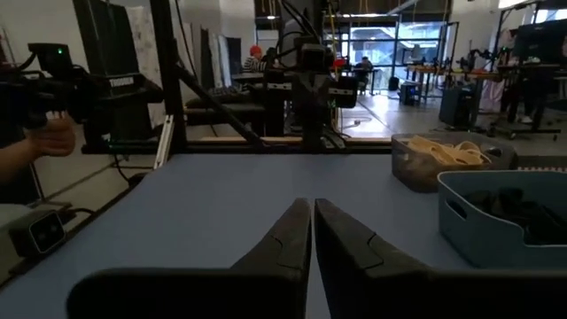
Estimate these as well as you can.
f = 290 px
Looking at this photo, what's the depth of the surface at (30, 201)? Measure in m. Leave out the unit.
2.18

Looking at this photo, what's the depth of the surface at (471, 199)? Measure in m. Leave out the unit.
0.39

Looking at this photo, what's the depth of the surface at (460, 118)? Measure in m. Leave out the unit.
3.83

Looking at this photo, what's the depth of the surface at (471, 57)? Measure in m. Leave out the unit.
4.29

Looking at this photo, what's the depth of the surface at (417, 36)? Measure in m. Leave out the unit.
4.79

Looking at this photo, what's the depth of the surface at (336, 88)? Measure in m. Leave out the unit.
0.58

